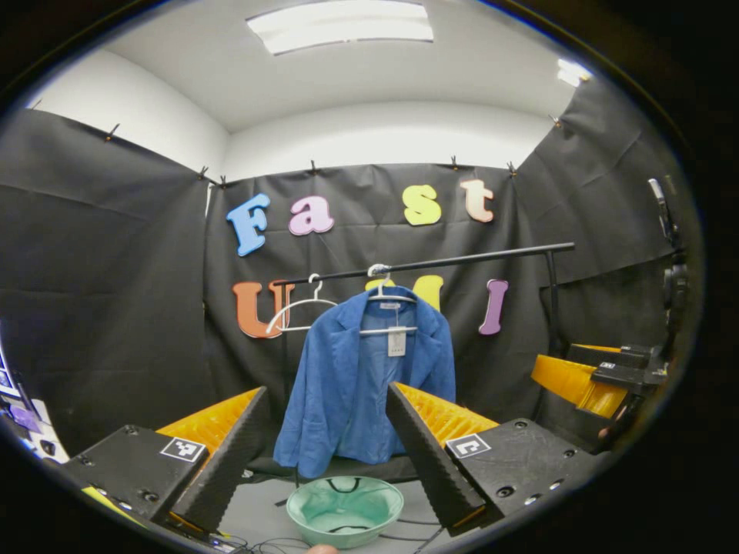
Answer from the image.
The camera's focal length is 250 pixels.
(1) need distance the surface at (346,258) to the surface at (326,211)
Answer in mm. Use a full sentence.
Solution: A straight line from the surface at (346,258) to the surface at (326,211) would be 281 mm long.
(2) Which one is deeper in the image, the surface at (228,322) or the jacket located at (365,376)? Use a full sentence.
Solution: When the jacket located at (365,376) and the surface at (228,322) are compared by camera distance, the farther is the surface at (228,322).
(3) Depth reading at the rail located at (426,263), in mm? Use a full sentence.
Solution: Measured from the camera, the rail located at (426,263) is 552 mm away.
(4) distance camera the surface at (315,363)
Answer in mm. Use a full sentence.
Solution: Measured from the camera, the surface at (315,363) is 534 mm away.
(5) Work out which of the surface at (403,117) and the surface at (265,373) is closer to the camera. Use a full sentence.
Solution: In the comparison between the surface at (403,117) and the surface at (265,373), the closer to the camera is the surface at (265,373).
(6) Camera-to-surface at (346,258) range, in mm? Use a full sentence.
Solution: Along the camera's viewing axis, the surface at (346,258) is 1057 mm out.
